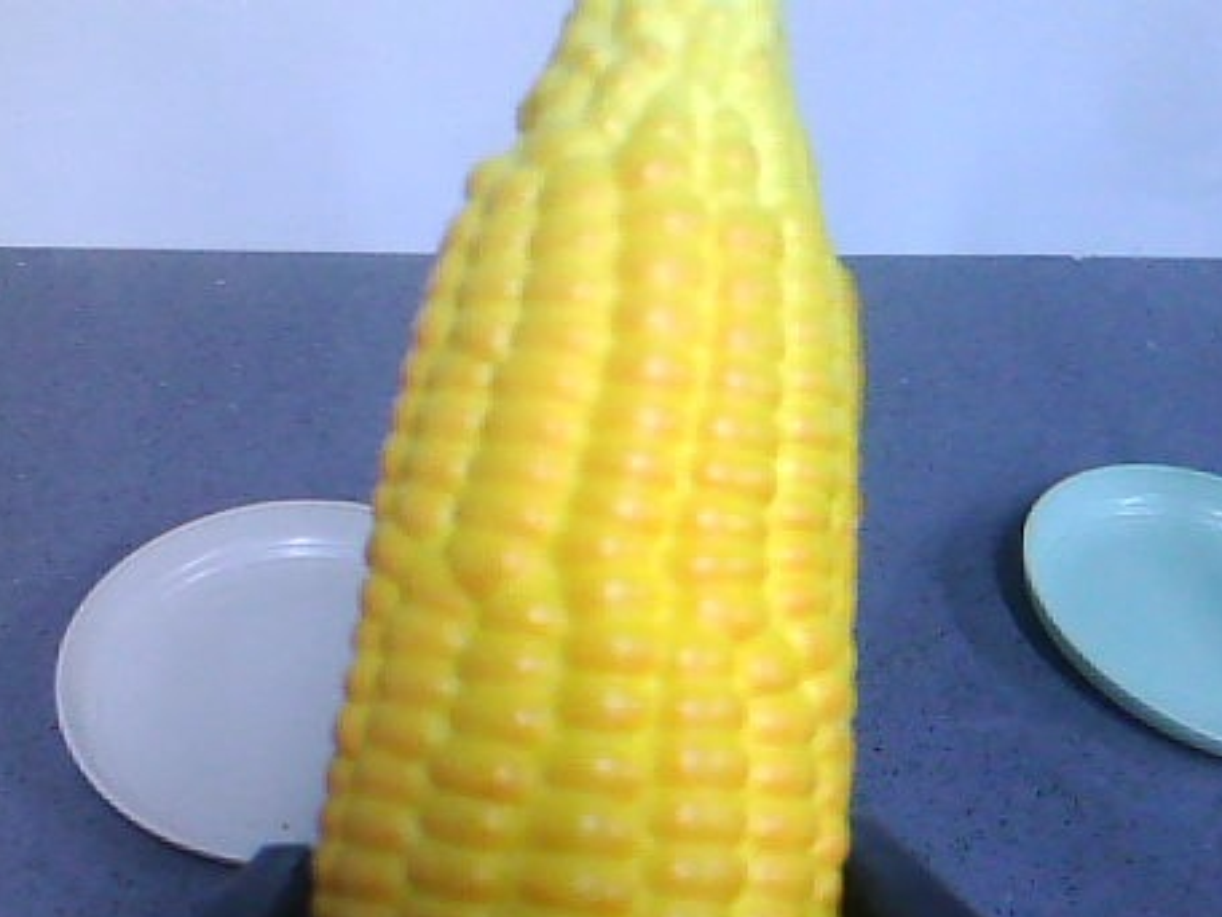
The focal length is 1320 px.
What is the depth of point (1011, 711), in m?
0.603
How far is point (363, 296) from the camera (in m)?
0.778
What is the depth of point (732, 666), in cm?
9.6
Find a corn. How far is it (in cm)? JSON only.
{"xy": [580, 856], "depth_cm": 9.1}
